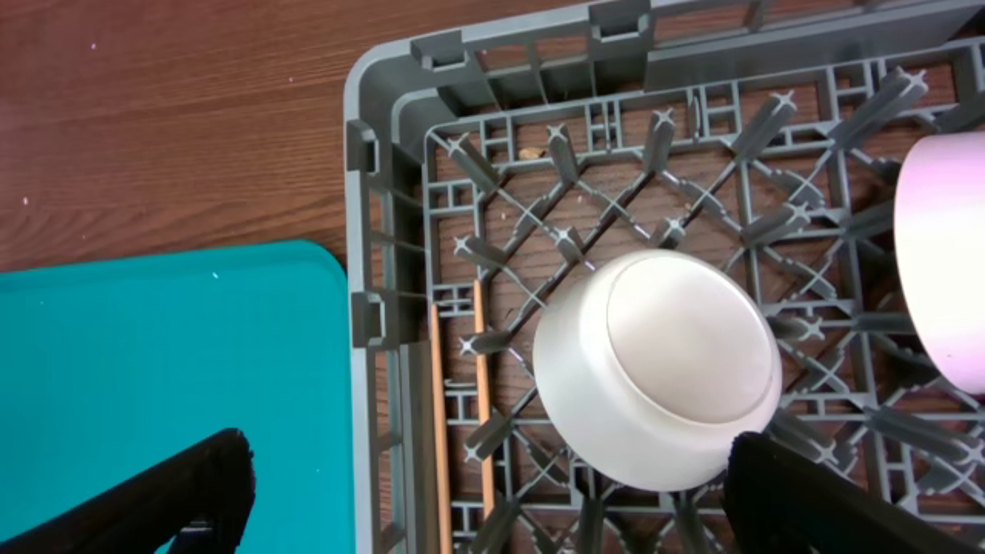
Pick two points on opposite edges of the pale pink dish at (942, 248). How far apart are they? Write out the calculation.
True size ~ 10.0 cm
Edge pixels: (938, 136), (938, 371)
Apparent size = 371 - 136 = 235 px
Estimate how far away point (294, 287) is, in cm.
38.4
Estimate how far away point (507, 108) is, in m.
0.339
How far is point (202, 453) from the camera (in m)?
0.081
